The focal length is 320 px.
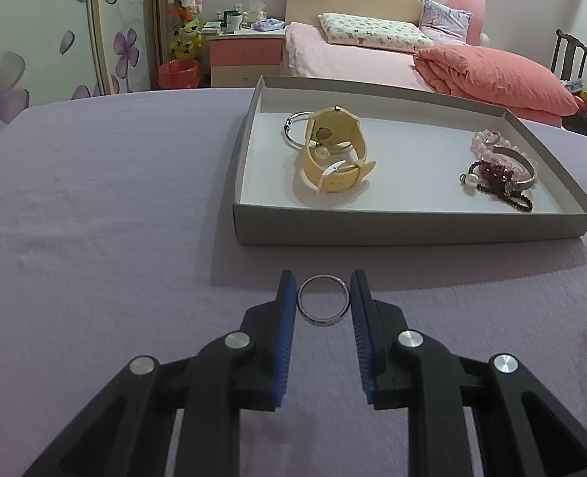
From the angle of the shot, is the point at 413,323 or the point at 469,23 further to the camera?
the point at 469,23

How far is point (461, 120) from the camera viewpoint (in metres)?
0.333

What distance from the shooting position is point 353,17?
1635mm

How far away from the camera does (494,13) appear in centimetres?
162.3

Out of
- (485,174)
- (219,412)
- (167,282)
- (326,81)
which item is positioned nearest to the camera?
(219,412)

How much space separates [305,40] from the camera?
1478 millimetres

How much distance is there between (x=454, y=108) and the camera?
1.087ft

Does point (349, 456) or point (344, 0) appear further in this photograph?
point (344, 0)

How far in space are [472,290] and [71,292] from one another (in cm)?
26.7

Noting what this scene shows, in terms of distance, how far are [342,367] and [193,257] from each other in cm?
11.2

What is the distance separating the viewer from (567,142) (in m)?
0.368

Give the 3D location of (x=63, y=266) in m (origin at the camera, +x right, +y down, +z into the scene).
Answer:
(-0.164, 0.025, 0.180)

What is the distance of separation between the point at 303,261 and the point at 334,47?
5.333 feet

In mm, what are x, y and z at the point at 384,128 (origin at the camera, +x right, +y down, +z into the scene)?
(96, -116, 313)

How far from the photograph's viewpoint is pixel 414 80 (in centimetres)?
124.0

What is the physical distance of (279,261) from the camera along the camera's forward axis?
19.8 centimetres

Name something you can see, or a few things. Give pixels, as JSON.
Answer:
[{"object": "ring", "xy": [324, 300]}]

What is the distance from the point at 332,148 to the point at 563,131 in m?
0.490
